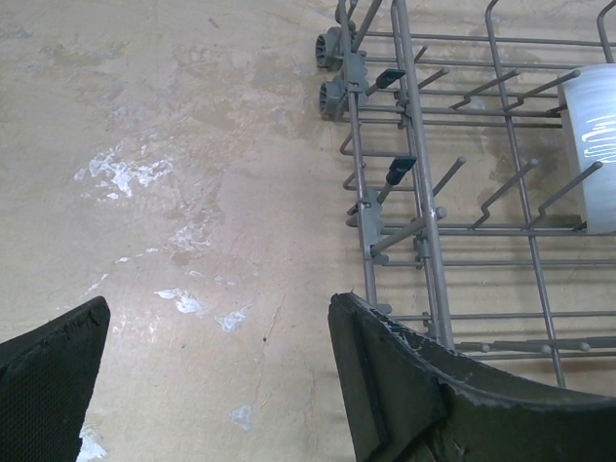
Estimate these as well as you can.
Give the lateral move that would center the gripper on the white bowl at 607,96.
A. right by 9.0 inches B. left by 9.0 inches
A. right by 9.0 inches
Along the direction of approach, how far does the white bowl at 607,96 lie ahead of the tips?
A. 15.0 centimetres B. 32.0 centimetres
A. 15.0 centimetres
